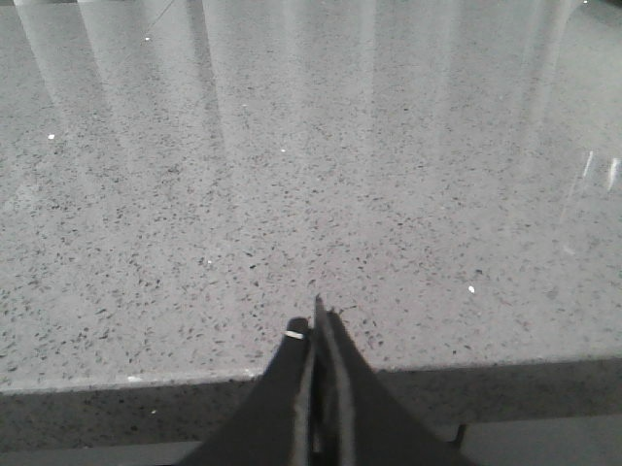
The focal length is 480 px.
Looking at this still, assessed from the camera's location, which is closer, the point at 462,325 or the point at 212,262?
the point at 462,325

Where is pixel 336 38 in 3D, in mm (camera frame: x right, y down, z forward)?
(29, -188, 493)

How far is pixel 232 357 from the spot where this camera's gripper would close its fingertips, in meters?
0.065

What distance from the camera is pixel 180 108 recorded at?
355 millimetres

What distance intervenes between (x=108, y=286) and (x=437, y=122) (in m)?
0.229

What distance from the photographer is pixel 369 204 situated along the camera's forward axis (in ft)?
0.809

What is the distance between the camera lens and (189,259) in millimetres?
215

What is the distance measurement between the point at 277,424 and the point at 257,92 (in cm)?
33.6

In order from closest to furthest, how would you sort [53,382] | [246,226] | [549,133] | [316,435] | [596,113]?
[316,435] < [53,382] < [246,226] < [549,133] < [596,113]

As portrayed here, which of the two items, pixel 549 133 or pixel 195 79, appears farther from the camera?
pixel 195 79

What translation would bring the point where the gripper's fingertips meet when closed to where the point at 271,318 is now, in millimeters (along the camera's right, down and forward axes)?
(-17, 6, 69)

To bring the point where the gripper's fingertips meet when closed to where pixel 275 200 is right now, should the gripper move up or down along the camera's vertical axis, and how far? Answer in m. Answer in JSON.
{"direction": "up", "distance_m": 0.043}

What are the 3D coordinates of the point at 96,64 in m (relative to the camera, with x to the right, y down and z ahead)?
(-0.195, -0.145, 0.445)

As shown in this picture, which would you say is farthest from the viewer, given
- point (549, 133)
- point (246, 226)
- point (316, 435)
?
point (549, 133)

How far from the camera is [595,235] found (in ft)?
0.725

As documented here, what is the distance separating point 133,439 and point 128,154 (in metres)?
0.179

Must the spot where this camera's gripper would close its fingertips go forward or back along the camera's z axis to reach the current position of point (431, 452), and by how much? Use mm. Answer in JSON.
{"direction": "back", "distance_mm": 54}

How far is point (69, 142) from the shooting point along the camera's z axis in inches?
12.40

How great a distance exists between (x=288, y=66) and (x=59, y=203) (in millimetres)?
242

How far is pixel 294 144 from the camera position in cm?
30.4

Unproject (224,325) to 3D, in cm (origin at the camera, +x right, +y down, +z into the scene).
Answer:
(-3.2, 4.0, 18.4)

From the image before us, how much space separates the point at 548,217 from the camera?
0.764 ft

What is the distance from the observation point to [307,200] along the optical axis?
9.90 inches

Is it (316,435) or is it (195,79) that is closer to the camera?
(316,435)

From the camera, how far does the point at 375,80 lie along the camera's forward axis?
15.44 inches

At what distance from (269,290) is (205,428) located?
56 millimetres

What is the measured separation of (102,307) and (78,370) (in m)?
0.030
